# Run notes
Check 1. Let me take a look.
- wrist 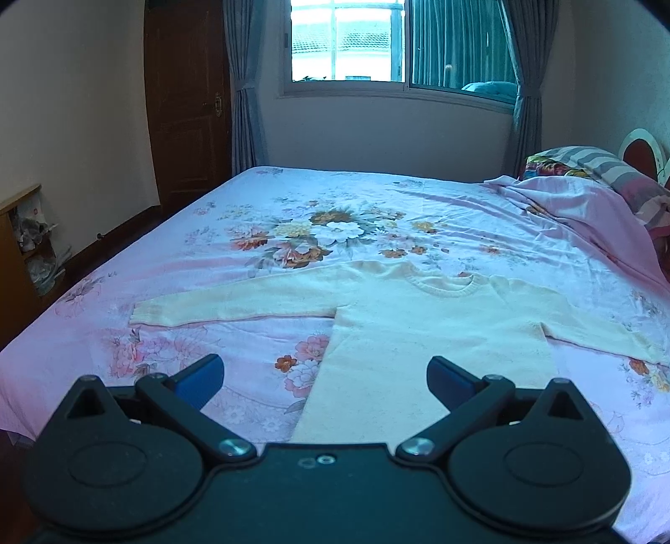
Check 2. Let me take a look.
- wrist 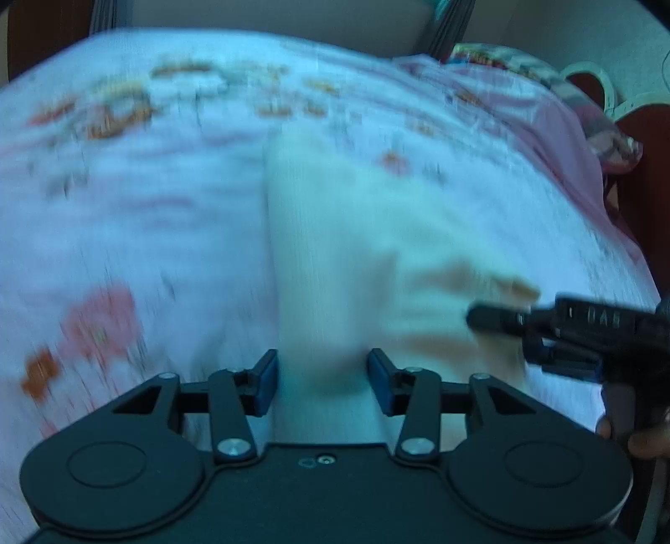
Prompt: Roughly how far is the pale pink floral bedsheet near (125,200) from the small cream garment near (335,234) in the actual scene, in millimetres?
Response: 175 millimetres

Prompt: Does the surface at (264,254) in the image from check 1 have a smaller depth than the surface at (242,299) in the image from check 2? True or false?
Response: false

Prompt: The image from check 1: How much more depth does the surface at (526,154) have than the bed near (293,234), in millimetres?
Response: 819 millimetres

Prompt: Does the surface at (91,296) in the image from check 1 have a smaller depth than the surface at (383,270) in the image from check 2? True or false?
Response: false

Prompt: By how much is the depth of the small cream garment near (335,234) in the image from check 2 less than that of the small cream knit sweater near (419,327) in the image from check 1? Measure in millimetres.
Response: 287 millimetres

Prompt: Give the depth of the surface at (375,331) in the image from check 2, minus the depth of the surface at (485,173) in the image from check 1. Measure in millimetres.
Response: -1660 millimetres

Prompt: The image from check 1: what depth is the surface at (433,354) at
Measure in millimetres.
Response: 432 millimetres

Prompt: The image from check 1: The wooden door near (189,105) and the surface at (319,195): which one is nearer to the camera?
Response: the surface at (319,195)

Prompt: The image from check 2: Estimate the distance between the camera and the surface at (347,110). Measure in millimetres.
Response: 436 millimetres

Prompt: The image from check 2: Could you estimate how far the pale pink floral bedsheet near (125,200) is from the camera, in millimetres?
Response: 211 millimetres

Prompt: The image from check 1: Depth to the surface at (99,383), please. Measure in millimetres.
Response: 76 millimetres

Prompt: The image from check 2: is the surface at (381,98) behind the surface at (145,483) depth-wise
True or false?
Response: true

